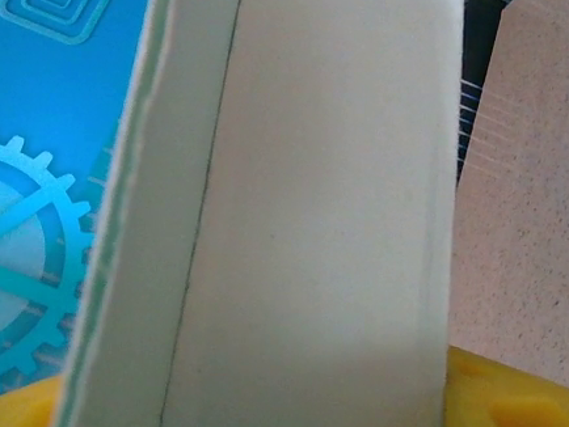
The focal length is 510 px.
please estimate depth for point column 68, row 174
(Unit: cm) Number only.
56.4

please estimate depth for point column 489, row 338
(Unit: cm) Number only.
42.1

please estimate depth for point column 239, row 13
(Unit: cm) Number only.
8.2

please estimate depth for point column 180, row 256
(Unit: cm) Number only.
7.1

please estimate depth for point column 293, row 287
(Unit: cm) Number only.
7.3

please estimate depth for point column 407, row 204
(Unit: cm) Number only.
7.5

